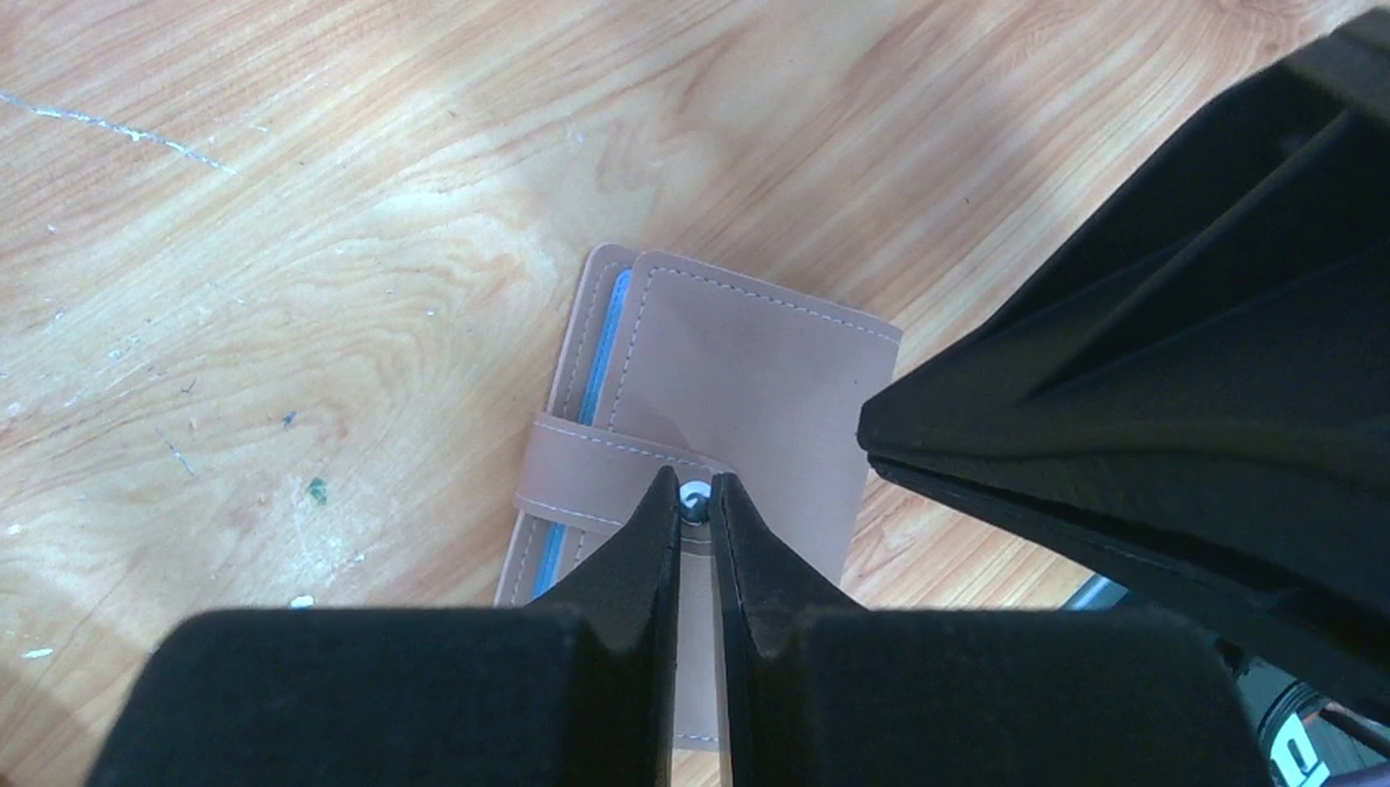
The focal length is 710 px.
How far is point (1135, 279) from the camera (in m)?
0.102
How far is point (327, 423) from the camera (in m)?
0.153
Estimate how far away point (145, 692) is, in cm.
3.2
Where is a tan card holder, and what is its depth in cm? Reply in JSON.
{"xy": [722, 373], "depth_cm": 17.6}
